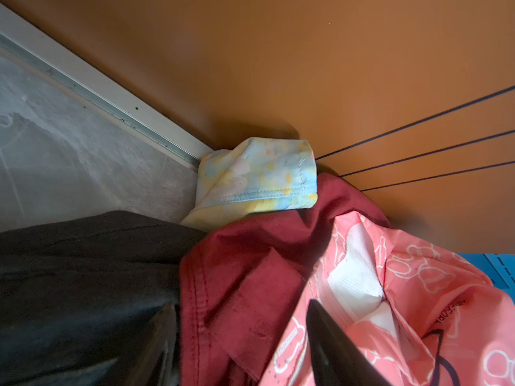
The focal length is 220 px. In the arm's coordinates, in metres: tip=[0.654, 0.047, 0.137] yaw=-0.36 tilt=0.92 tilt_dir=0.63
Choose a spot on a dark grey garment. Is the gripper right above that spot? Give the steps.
Dark grey garment: at (57, 283)
Spot straight below the gripper: (208, 301)
Gap right in the image ≈ -0.067 m
Gap up in the image ≈ 0.011 m
Image right, in the arm's axes = (cos(yaw), sin(yaw)) = (cos(-0.36), sin(-0.36)) = (0.936, -0.352)
Image up, in the arm's axes = (-sin(yaw), cos(yaw)) = (0.352, 0.936)
Move = gap right · image right + gap up · image up = -0.067 · (0.936, -0.352) + 0.011 · (0.352, 0.936) = (-0.059, 0.034) m
Goal = tip + move = (0.654, 0.047) + (-0.059, 0.034) = (0.595, 0.081) m
Length of the move = √((-0.059)² + 0.034²) = 0.068 m
Lined up (within 0.02 m)? 0.068 ≥ 0.02, so no
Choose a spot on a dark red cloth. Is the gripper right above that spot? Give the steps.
Dark red cloth: at (242, 267)
Spot straight below the gripper: (208, 301)
Gap right in the image ≈ 0.022 m
Gap up in the image ≈ 0.016 m
Image right, in the arm's axes = (cos(yaw), sin(yaw)) = (cos(-0.36), sin(-0.36)) = (0.936, -0.352)
Image up, in the arm's axes = (-sin(yaw), cos(yaw)) = (0.352, 0.936)
Move = gap right · image right + gap up · image up = 0.022 · (0.936, -0.352) + 0.016 · (0.352, 0.936) = (0.026, 0.007) m
Goal = tip + move = (0.654, 0.047) + (0.026, 0.007) = (0.680, 0.054) m
Length of the move = √(0.026² + 0.007²) = 0.027 m
Lined up (within 0.02 m)? 0.027 ≥ 0.02, so no
